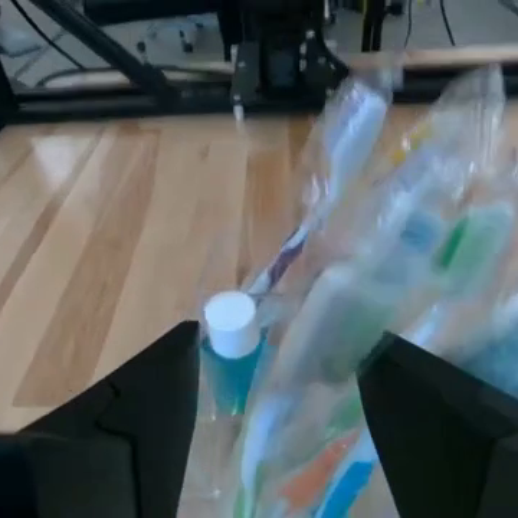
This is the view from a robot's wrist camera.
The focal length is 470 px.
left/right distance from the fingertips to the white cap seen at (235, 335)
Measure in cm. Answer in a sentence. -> The left/right gap between the gripper fingers and the white cap seen at (235, 335) measures 1.0 cm left.
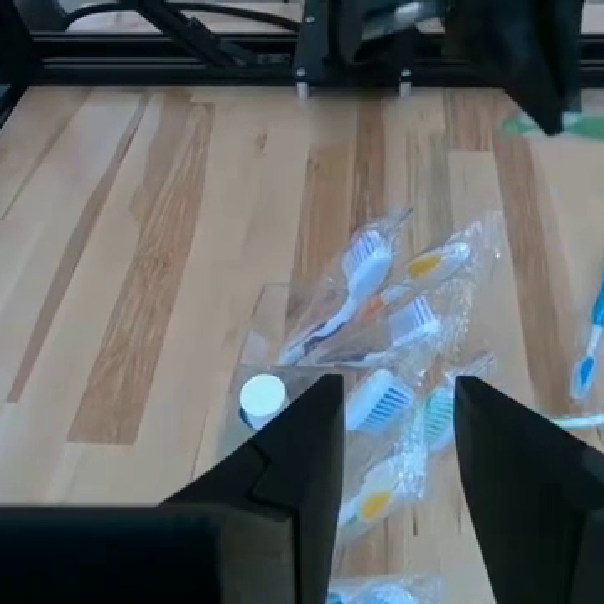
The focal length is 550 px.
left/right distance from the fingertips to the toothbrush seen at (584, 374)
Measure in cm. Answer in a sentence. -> The left/right gap between the gripper fingers and the toothbrush seen at (584, 374) measures 15.0 cm right.
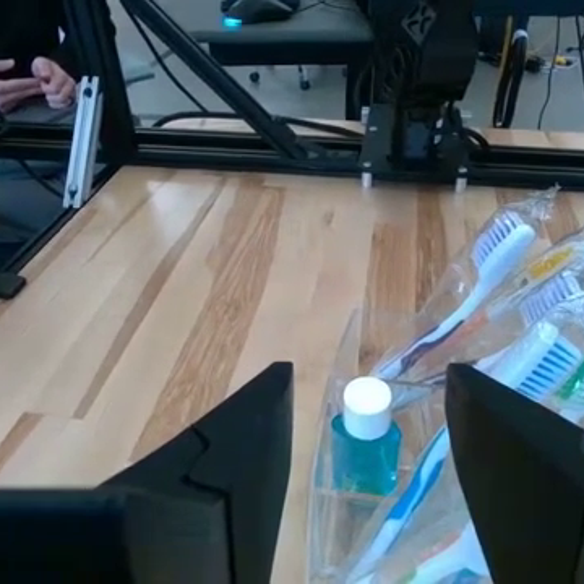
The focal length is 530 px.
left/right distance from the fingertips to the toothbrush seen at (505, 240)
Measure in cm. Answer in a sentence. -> The left/right gap between the gripper fingers and the toothbrush seen at (505, 240) measures 6.2 cm right.
